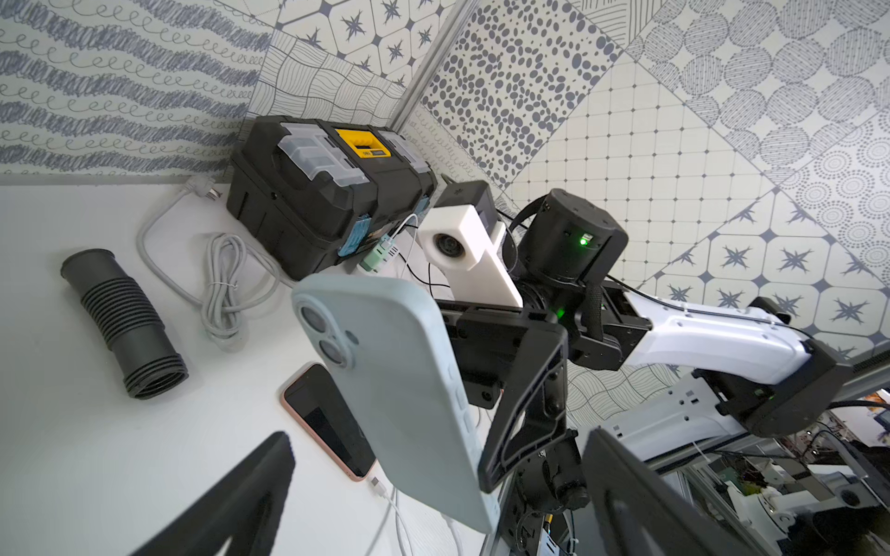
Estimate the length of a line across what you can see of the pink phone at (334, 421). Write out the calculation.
Physical size: about 14.8 cm
Edge pixels: (296, 379), (374, 464)
Size in pixels = sqrt((374 - 296)^2 + (464 - 379)^2) = 115 px
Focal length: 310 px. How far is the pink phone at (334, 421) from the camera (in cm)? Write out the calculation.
Depth = focal length * physical size / size in pixels = 310 * 14.8 / 115 = 39.9 cm
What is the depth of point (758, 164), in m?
0.561
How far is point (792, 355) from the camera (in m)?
0.304
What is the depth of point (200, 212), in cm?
50.8
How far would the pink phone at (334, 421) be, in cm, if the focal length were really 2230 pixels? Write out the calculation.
Depth = focal length * physical size / size in pixels = 2230 * 14.8 / 115 = 287.0 cm
